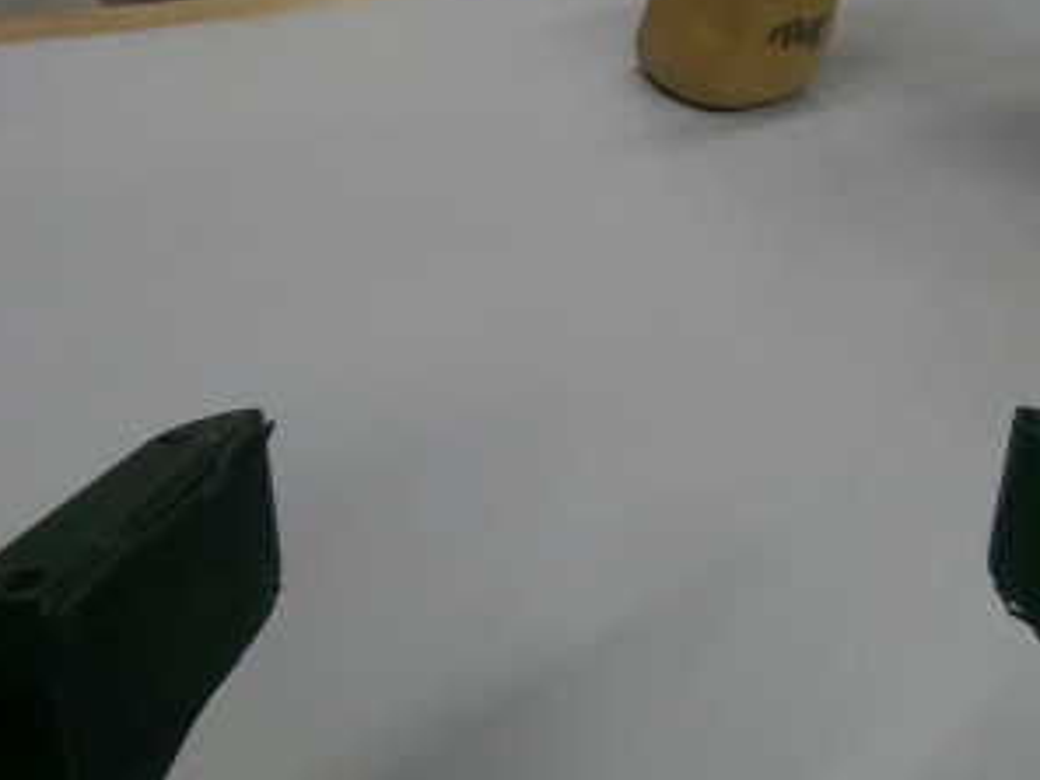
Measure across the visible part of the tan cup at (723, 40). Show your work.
Actual size ≈ 8.0 cm
Edges: (639, 40), (828, 40)
Size in the image = 828 - 639 = 189 px
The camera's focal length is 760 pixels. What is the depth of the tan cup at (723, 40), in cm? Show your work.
Distance from the camera = focal length × actual size / size in the image = 760 × 8.0 / 189 = 32.2 cm
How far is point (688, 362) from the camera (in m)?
0.210
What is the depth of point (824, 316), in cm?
23.1
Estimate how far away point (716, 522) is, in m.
0.172
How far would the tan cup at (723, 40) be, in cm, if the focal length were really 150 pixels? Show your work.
Distance from the camera = focal length × actual size / size in the image = 150 × 8.0 / 189 = 6.3 cm
